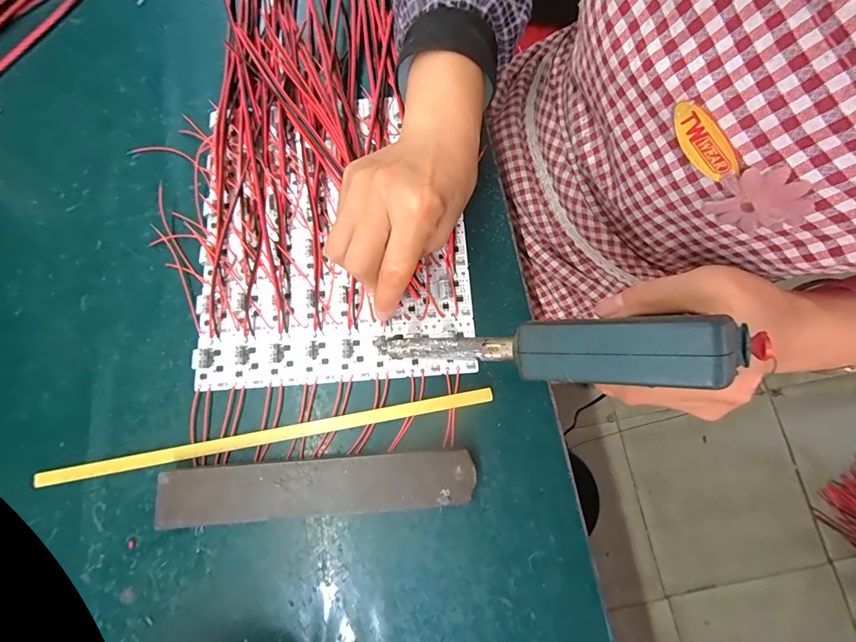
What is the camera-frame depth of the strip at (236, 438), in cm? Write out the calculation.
Edges: (33, 481), (492, 393)
Real size across the view ≈ 32.0 cm
Size in the image = √((492 - 33)² + (481 - 393)²) = 467 px
Focal length ≈ 380 px
Distance = focal length × real size / size in the image = 380 × 32.0 / 467 = 26.0 cm
